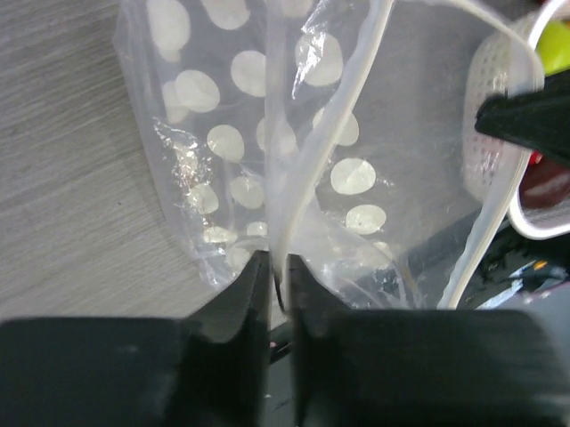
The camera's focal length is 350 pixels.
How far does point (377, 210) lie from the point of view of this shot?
389 millimetres
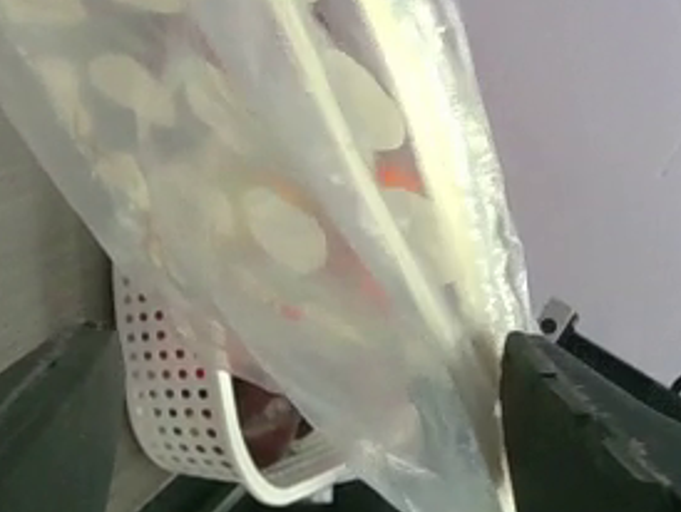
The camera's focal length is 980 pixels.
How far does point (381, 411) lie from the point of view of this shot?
150 millimetres
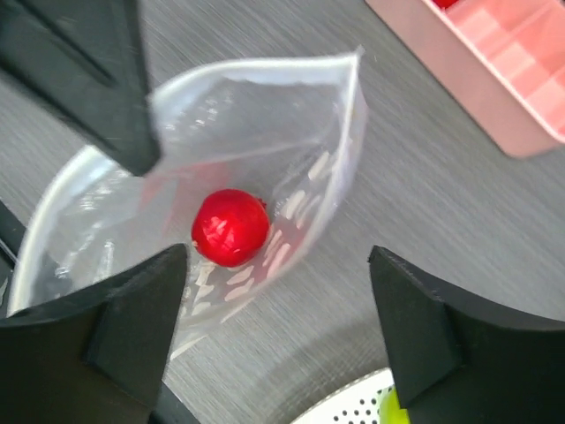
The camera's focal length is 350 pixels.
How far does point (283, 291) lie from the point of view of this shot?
379 millimetres
